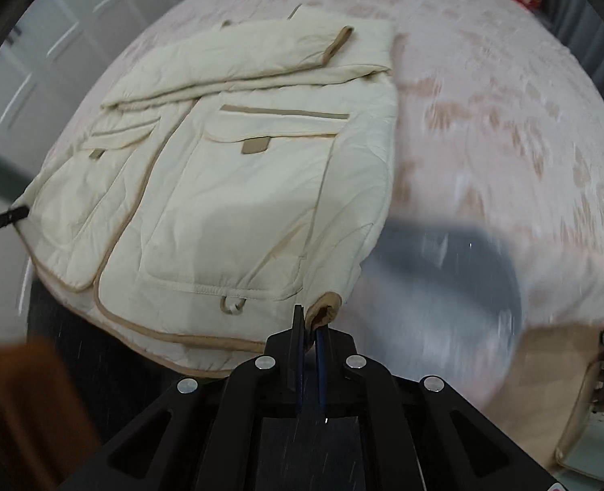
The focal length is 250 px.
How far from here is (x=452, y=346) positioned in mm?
176

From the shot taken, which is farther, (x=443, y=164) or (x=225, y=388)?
(x=443, y=164)

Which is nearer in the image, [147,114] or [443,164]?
[443,164]

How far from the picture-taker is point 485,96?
0.25 meters

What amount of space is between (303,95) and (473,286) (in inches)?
10.53

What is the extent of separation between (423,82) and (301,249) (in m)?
0.30

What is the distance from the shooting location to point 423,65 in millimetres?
277

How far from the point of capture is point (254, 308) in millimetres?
170

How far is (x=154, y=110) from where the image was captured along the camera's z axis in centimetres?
30.4

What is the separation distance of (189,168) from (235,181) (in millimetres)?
68

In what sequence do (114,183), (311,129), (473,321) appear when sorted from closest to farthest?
(473,321) < (311,129) < (114,183)

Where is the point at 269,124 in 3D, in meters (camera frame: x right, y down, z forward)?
(-0.034, -0.124, 0.236)

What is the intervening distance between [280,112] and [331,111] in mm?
55

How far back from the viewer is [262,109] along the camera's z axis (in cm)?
25.0

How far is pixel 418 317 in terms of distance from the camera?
0.19 m

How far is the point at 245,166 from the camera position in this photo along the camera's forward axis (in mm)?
221

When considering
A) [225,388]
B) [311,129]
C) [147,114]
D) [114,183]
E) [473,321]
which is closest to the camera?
[225,388]

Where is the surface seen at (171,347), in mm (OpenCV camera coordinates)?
(-104, 79, 167)

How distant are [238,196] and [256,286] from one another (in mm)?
80

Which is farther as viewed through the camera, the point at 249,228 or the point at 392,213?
the point at 392,213

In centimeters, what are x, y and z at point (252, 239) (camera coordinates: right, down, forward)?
(-3.8, -0.5, 18.8)

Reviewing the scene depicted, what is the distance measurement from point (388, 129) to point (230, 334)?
20.5 cm

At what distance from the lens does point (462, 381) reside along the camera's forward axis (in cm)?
16.4
